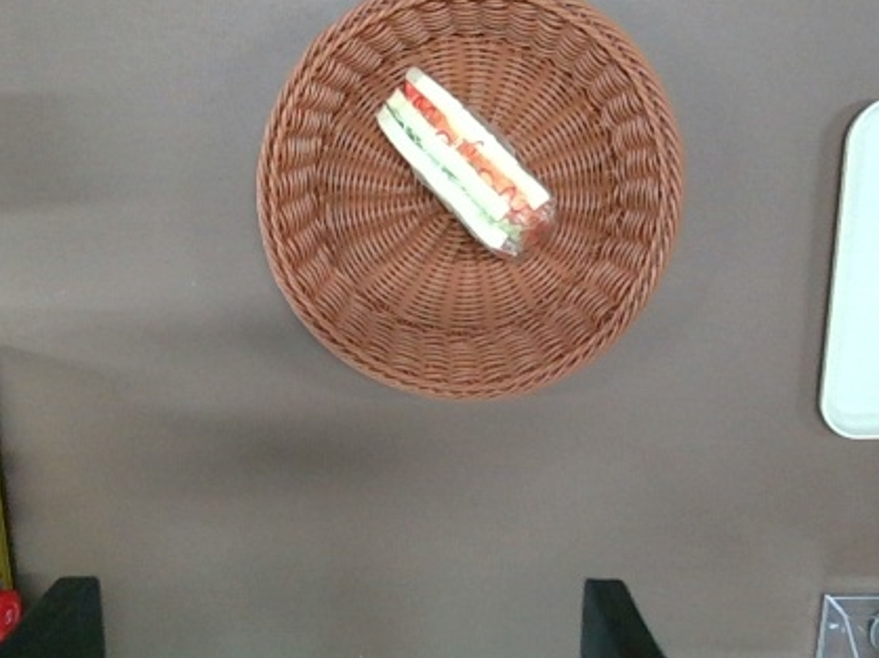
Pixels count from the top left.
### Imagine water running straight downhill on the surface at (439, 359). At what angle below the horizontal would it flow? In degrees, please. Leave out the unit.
50

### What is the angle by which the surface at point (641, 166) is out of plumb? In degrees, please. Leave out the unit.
30

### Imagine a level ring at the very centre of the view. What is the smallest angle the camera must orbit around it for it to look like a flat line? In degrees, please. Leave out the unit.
76

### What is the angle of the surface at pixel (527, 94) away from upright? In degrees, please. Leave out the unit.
87

